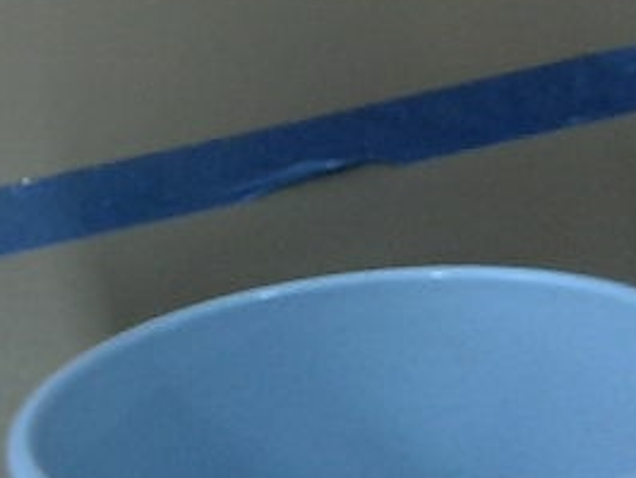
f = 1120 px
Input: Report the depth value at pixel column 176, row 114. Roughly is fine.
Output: 16 cm
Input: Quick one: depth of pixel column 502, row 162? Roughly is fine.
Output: 17 cm
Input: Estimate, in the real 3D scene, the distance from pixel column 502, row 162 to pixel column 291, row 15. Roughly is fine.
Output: 4 cm
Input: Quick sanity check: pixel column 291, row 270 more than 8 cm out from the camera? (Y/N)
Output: Y
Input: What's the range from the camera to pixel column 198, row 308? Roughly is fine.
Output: 16 cm
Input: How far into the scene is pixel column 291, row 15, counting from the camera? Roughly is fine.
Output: 16 cm
